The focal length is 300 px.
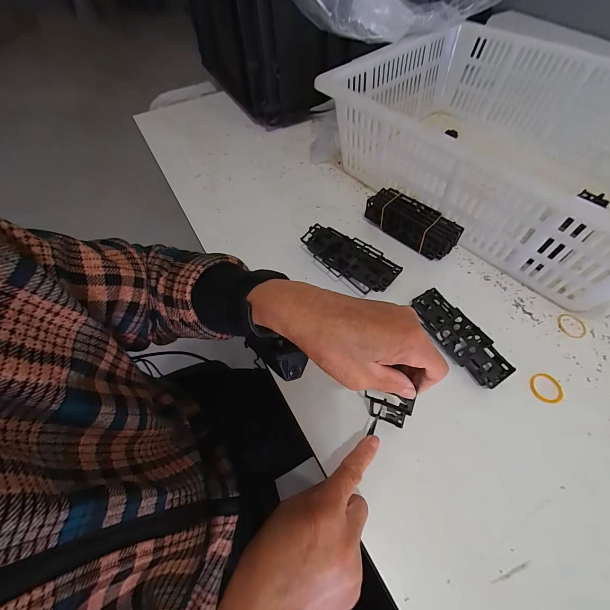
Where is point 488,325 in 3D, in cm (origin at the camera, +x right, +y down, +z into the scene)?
(22.3, 2.5, 36.1)

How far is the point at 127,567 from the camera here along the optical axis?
7.77 inches

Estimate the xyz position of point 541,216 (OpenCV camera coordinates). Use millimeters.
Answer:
(250, -94, 314)

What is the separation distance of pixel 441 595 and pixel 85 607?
0.25 metres

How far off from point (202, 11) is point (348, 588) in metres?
0.93

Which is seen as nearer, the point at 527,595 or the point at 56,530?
the point at 56,530

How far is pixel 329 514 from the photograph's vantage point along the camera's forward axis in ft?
0.66

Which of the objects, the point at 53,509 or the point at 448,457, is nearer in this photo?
the point at 53,509

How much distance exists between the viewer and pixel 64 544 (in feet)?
0.54

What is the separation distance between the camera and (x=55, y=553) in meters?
0.16

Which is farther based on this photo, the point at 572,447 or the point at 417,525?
the point at 572,447

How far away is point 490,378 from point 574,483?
10.9 cm

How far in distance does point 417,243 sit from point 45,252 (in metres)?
0.41

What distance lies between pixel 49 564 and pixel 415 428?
0.28m

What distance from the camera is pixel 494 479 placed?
0.901 ft

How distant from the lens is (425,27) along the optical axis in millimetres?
512

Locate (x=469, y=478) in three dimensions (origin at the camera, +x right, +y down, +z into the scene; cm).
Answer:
(15.4, 16.1, 27.6)

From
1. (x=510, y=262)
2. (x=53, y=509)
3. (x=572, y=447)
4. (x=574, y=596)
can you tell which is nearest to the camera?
(x=53, y=509)

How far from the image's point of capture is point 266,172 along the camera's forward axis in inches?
20.97

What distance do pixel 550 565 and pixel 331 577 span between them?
19.2 centimetres

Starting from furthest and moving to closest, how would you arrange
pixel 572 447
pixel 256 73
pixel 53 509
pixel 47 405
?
pixel 256 73 > pixel 572 447 > pixel 47 405 > pixel 53 509

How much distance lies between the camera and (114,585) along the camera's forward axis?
0.633ft

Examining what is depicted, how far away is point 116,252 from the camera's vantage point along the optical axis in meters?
0.27
